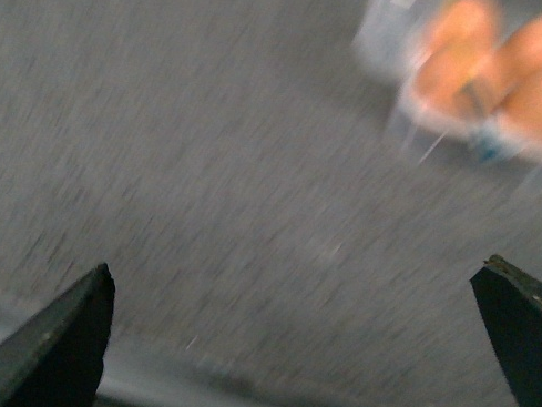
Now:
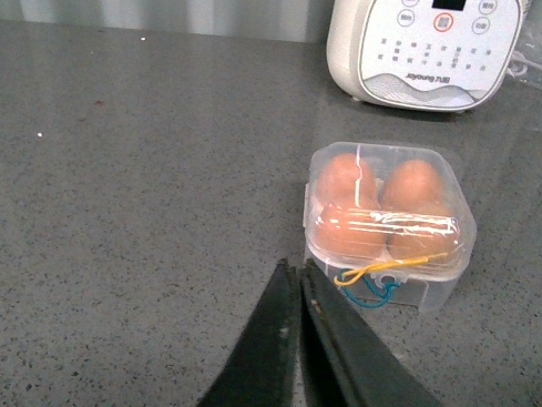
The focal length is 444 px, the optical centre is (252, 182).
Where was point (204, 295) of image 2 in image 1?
[268, 138]
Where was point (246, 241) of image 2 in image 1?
[321, 90]
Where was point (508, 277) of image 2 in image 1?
out of view
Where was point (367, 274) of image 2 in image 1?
[465, 142]
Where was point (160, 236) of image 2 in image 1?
[225, 70]
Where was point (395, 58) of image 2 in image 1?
out of view
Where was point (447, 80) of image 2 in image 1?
out of view
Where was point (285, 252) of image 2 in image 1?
[364, 109]
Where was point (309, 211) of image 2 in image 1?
[407, 61]
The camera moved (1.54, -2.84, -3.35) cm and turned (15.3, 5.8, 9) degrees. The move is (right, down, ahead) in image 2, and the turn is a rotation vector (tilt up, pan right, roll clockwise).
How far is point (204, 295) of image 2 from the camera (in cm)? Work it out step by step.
Match in image 1: (268, 138)
Lens distortion: small
With the camera's turn undone = (268, 138) rotated by (-15.3, -5.8, -9) degrees = (225, 259)
Disparity in y = 259 - 295 = -36 px
Pixels from centre = 259 - 182 = 77 px
Depth = (focal length * move down - pixels from centre * move ahead) / disparity = (444 * (-2.84) - 77 * (-3.35)) / (-36) = (-1260.96 - (-257.95)) / (-36) = -1003.01 / (-36) = 27.9 cm
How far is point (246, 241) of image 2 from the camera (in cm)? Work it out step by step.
Match in image 1: (321, 90)
Lens distortion: small
With the camera's turn undone = (321, 90) rotated by (-15.3, -5.8, -9) degrees = (269, 204)
Disparity in y = 204 - 241 = -37 px
Pixels from centre = 204 - 182 = 22 px
Depth = (focal length * move down - pixels from centre * move ahead) / disparity = (444 * (-2.84) - 22 * (-3.35)) / (-37) = (-1260.96 - (-73.7)) / (-37) = -1187.26 / (-37) = 32.1 cm
